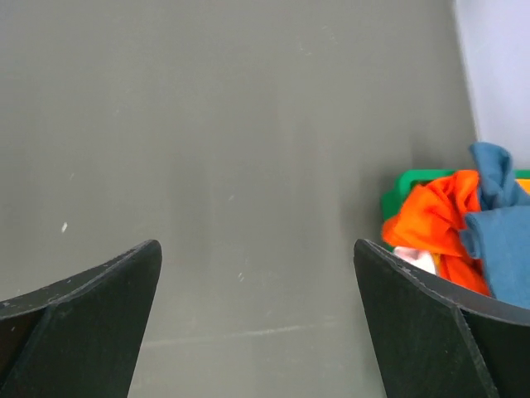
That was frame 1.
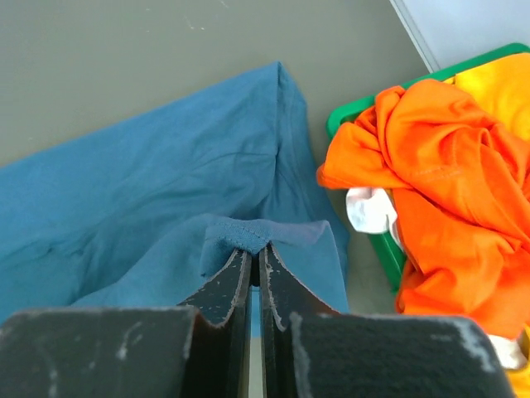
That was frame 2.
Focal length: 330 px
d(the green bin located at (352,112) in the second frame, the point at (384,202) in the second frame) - 10 cm
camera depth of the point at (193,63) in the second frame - 37 cm
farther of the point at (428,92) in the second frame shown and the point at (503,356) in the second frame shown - the point at (428,92) in the second frame shown
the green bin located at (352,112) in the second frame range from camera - 31 cm
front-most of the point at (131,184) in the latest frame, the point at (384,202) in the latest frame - the point at (384,202) in the latest frame
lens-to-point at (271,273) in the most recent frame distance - 10 cm
